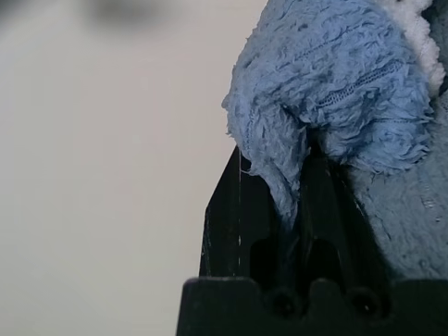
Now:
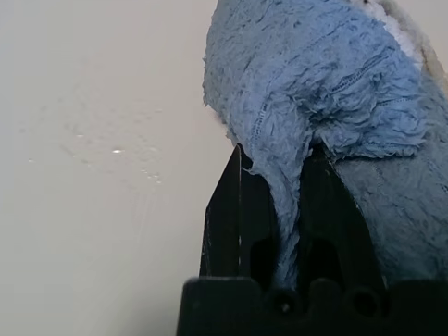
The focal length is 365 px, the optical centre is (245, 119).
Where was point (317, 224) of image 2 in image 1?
on the gripper
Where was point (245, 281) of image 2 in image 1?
on the gripper
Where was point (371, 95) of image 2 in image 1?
moved
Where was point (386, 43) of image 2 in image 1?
moved
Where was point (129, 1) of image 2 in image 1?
out of view
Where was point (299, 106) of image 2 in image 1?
moved
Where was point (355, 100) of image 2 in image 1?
moved
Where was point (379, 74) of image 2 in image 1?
moved
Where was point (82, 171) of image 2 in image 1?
out of view
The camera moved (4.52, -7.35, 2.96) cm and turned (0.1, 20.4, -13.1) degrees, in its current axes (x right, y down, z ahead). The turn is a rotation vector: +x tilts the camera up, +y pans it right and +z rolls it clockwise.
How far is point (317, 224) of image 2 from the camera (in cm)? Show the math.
Match in image 1: it moves with the camera, so can't triangulate
Depth by eye ~ 8.1 cm
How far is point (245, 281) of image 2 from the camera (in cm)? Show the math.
Match in image 1: it moves with the camera, so can't triangulate
Depth by eye ~ 6.4 cm
